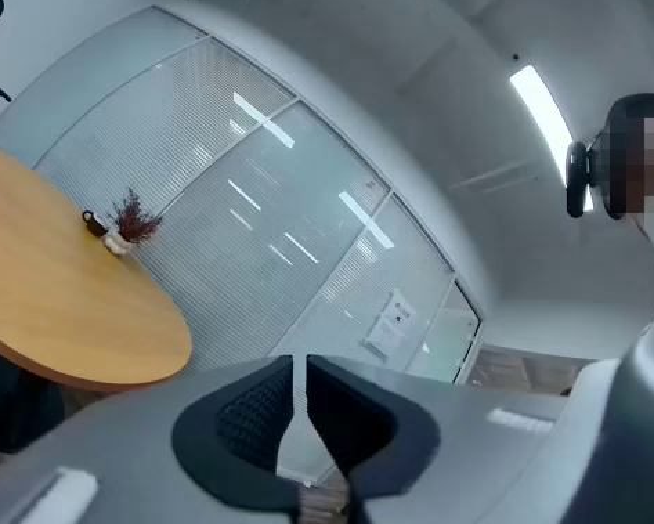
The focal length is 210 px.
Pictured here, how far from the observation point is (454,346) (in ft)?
4.905

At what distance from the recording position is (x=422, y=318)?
4.513ft

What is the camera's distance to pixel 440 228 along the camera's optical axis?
4.886 feet

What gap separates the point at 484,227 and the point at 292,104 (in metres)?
1.909

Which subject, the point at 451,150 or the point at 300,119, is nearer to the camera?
the point at 300,119

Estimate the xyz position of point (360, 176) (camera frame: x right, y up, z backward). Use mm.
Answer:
(215, 538, -1252)

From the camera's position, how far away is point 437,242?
4.707 feet

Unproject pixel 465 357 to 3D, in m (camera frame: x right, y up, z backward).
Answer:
(1.196, -0.814, -1.562)

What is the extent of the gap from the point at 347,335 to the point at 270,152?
1.137m

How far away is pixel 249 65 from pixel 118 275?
150.9cm

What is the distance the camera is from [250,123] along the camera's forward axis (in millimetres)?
1028

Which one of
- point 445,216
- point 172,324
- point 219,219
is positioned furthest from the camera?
point 445,216

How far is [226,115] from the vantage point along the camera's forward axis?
975 mm

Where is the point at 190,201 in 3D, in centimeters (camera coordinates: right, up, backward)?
(-69.2, 31.2, -90.1)

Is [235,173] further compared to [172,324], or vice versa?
[235,173]

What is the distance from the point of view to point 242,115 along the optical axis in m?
1.012

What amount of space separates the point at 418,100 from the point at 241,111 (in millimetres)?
1423

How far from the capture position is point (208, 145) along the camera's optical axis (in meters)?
0.938

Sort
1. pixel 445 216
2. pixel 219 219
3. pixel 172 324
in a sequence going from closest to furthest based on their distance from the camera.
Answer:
pixel 172 324, pixel 219 219, pixel 445 216

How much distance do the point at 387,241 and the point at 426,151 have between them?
87.5 centimetres

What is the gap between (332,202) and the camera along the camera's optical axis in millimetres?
1182

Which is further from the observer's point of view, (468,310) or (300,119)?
(468,310)

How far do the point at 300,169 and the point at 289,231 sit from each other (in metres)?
0.376
